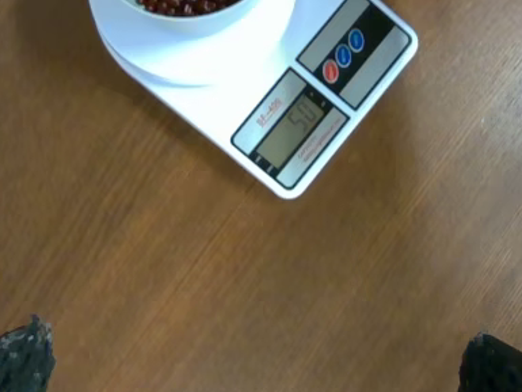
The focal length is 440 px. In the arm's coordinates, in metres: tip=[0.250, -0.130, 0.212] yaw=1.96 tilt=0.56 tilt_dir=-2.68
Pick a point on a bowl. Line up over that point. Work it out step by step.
Bowl: pixel (206, 23)
Going straight down, the gripper lands at: (276, 277)
Error right in the image ≈ -0.040 m
Error up in the image ≈ 0.153 m
Image right, in the arm's axes = (cos(yaw), sin(yaw)) = (cos(1.96), sin(1.96)) = (-0.379, 0.925)
Image up, in the arm's axes = (-sin(yaw), cos(yaw)) = (-0.925, -0.379)
Move = error right × image right + error up × image up = -0.040 × (-0.379, 0.925) + 0.153 × (-0.925, -0.379) = (-0.126, -0.095) m
Goal = tip + move = (0.250, -0.130) + (-0.126, -0.095) = (0.124, -0.225) m
Distance to move = √((-0.126)² + (-0.095)²) = 0.158 m
Lined up before moving (within 0.02 m)? 0.158 ≥ 0.02, so no
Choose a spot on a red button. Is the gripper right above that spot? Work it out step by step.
Red button: pixel (331, 68)
Going straight down, the gripper lands at: (276, 277)
Error right in the image ≈ 0.039 m
Error up in the image ≈ 0.147 m
Image right, in the arm's axes = (cos(yaw), sin(yaw)) = (cos(1.96), sin(1.96)) = (-0.379, 0.925)
Image up, in the arm's axes = (-sin(yaw), cos(yaw)) = (-0.925, -0.379)
Move = error right × image right + error up × image up = 0.039 × (-0.379, 0.925) + 0.147 × (-0.925, -0.379) = (-0.151, -0.020) m
Goal = tip + move = (0.250, -0.130) + (-0.151, -0.020) = (0.099, -0.150) m
Distance to move = √((-0.151)² + (-0.020)²) = 0.152 m
Lined up (within 0.02 m)? 0.152 ≥ 0.02, so no
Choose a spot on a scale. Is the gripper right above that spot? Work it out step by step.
Scale: pixel (277, 83)
Going straight down, the gripper lands at: (276, 277)
Error right in the image ≈ 0.000 m
Error up in the image ≈ 0.135 m
Image right, in the arm's axes = (cos(yaw), sin(yaw)) = (cos(1.96), sin(1.96)) = (-0.379, 0.925)
Image up, in the arm's axes = (-sin(yaw), cos(yaw)) = (-0.925, -0.379)
Move = error right × image right + error up × image up = 0.000 × (-0.379, 0.925) + 0.135 × (-0.925, -0.379) = (-0.125, -0.051) m
Goal = tip + move = (0.250, -0.130) + (-0.125, -0.051) = (0.125, -0.181) m
Distance to move = √((-0.125)² + (-0.051)²) = 0.135 m
Lined up (within 0.02 m)? 0.135 ≥ 0.02, so no
